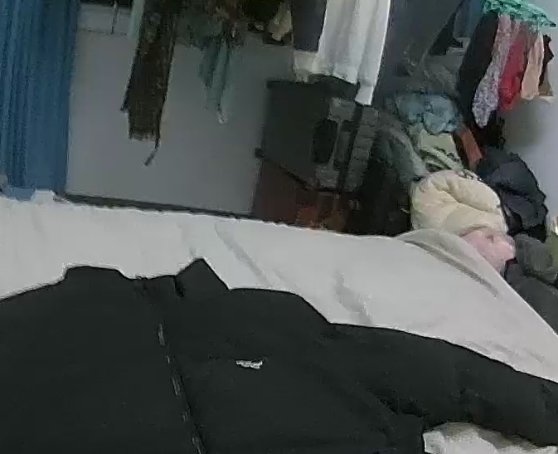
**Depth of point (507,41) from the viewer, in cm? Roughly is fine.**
Around 184cm.

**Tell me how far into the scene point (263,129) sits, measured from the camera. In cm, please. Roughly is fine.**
262cm from the camera.

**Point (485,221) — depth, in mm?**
Its depth is about 1986mm.

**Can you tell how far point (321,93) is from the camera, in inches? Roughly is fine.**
I'd say 84in.

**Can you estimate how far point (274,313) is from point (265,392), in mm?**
~148mm

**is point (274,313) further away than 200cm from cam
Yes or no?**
no

